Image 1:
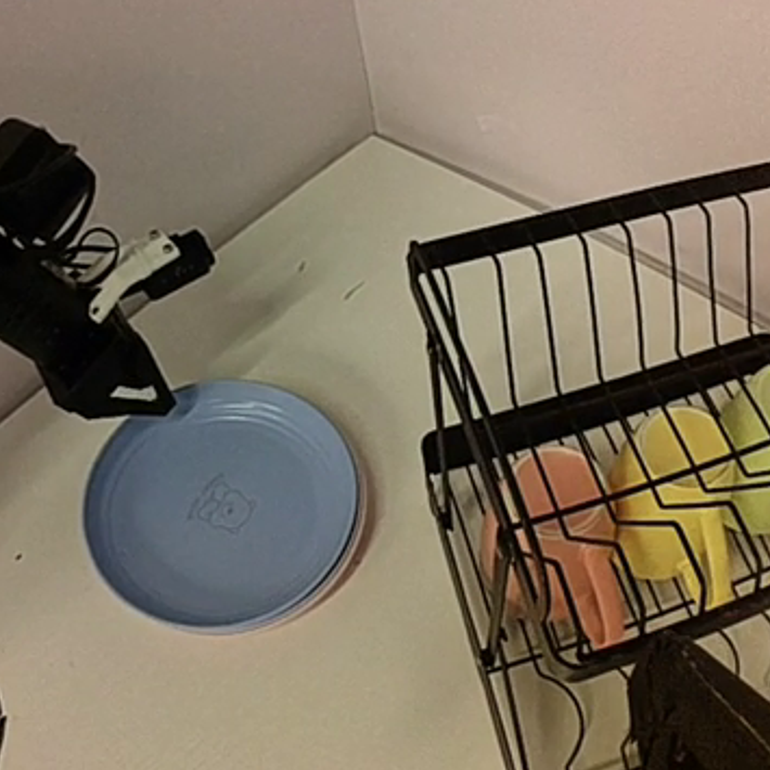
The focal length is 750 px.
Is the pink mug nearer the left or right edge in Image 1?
right
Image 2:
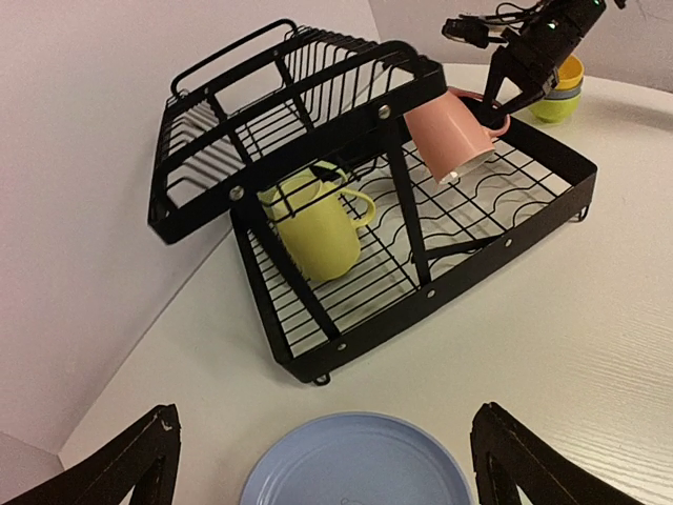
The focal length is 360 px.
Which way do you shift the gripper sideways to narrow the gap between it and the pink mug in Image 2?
right
